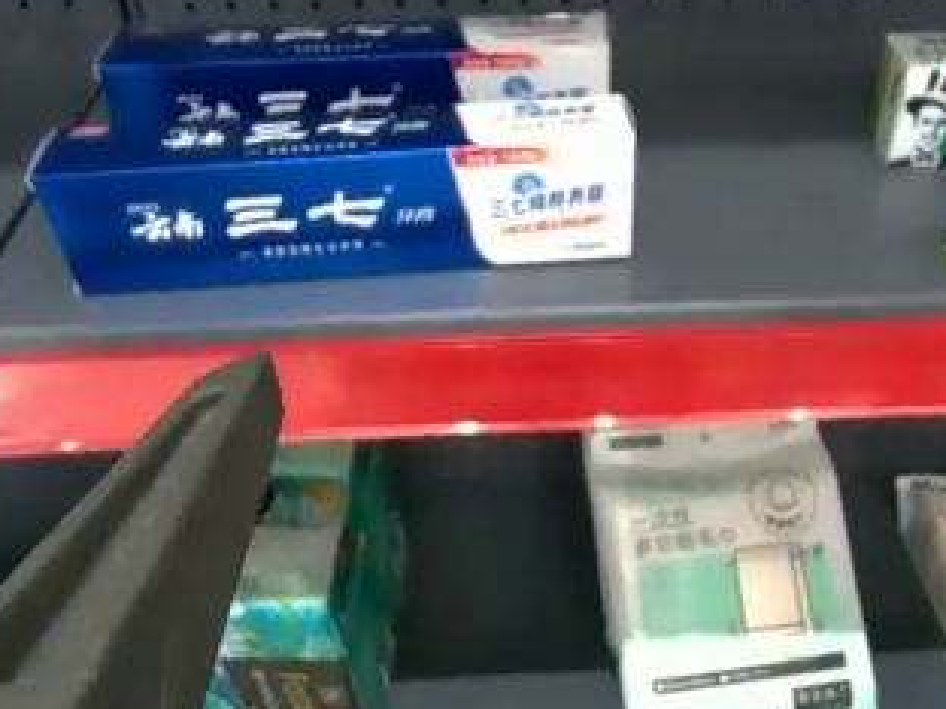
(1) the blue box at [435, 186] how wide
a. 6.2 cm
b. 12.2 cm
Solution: a.
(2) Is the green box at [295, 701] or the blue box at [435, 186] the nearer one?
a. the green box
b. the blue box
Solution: b.
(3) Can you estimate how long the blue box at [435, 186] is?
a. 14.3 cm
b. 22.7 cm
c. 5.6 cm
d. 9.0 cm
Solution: b.
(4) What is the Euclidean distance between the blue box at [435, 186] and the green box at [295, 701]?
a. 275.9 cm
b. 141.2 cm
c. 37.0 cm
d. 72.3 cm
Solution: c.
